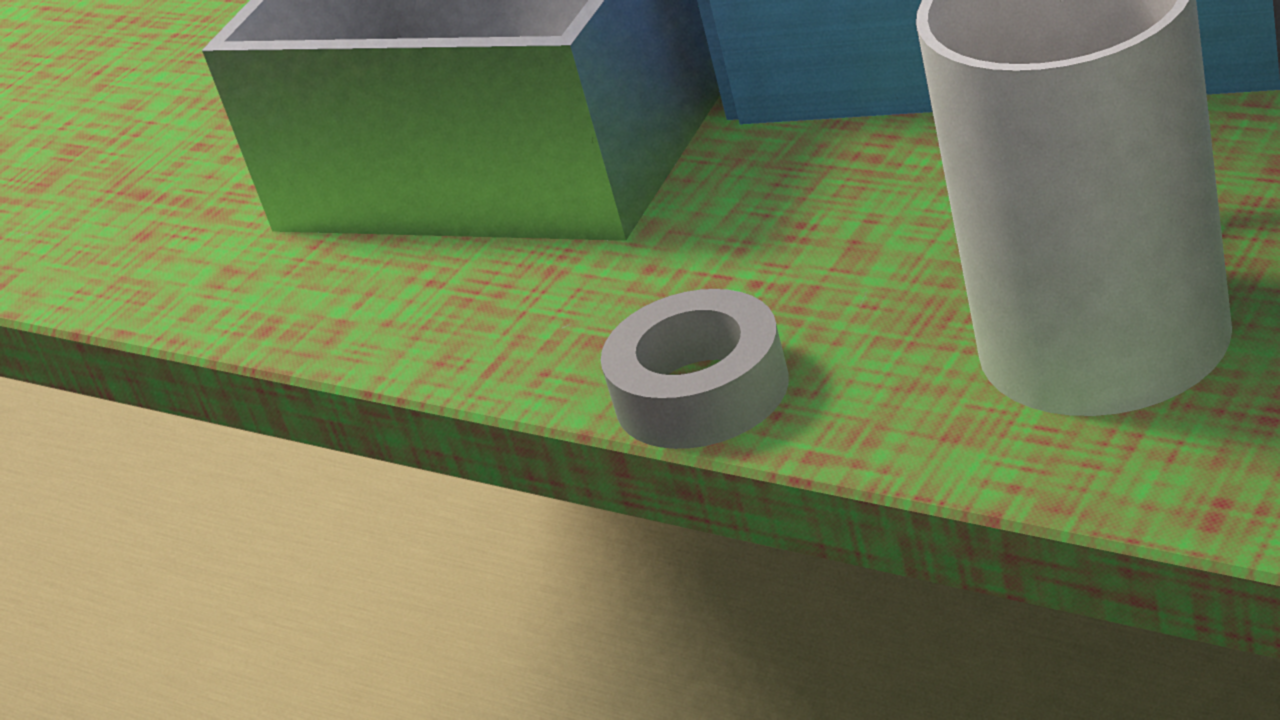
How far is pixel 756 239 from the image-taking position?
764 mm

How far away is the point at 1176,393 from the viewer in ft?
2.129

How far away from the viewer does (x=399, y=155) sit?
796 millimetres

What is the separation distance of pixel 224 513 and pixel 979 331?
52.51 inches

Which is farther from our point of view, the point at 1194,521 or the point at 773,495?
the point at 773,495

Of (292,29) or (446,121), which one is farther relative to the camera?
(292,29)

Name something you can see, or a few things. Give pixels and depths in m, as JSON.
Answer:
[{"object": "bin", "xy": [463, 112], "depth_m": 0.773}]

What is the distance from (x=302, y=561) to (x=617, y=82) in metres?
1.130

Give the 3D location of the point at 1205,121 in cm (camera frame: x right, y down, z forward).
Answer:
(15.0, -6.3, 62.1)

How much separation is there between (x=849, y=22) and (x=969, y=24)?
0.145m

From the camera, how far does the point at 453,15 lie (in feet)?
2.916

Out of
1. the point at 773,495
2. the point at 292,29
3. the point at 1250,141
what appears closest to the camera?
the point at 773,495

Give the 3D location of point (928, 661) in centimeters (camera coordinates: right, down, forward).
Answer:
(19.6, 20.5, 158.8)

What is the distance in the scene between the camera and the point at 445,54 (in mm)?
761

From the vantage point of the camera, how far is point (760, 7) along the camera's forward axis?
2.606 ft

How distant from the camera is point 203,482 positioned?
196.0cm

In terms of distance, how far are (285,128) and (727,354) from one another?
19.5 cm

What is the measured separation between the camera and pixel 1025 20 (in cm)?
65.5
